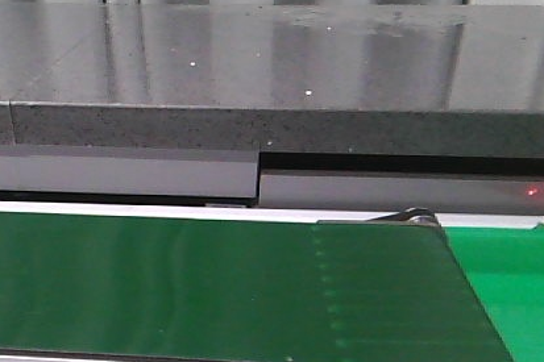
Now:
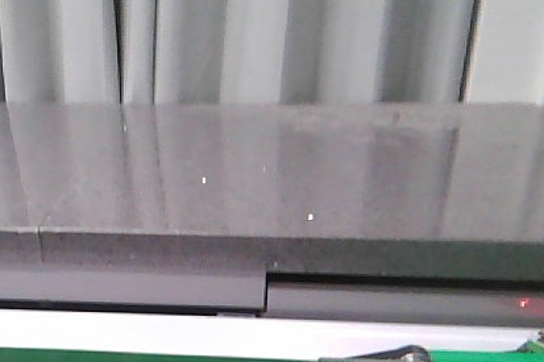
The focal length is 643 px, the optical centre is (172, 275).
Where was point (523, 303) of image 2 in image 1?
[532, 192]
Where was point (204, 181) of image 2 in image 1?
[193, 64]
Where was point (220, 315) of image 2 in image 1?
[209, 205]
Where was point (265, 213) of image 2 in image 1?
[259, 91]
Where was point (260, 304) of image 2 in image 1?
[251, 193]
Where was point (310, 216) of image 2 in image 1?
[307, 92]
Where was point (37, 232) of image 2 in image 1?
[8, 105]
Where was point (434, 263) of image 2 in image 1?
[440, 139]
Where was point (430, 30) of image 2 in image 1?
out of view
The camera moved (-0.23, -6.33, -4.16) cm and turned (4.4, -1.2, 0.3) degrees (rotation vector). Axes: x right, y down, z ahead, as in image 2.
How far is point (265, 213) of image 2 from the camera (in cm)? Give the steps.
Same point in image 1: (259, 91)
Lens distortion: small
Without the rotation = (259, 91) rotated by (-4.4, 1.2, -0.3) degrees = (270, 142)
Disparity in y = 142 - 213 = -71 px
Pixels from centre = 142 - 275 = -133 px
Depth = (focal length * move down - pixels from centre * move ahead) / disparity = (643 * (-6.33) - (-133) * (-4.16)) / (-71) = (-4070.19 - 553.28) / (-71) = -4623.47 / (-71) = 65.1 cm
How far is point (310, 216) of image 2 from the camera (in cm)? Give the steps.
Same point in image 1: (307, 92)
Lens distortion: small
Without the rotation = (307, 92) rotated by (-4.4, 1.2, -0.3) degrees = (318, 143)
Disparity in y = 143 - 216 = -73 px
Pixels from centre = 143 - 275 = -132 px
Depth = (focal length * move down - pixels from centre * move ahead) / disparity = (643 * (-6.33) - (-132) * (-4.16)) / (-73) = (-4070.19 - 549.12) / (-73) = -4619.31 / (-73) = 63.3 cm
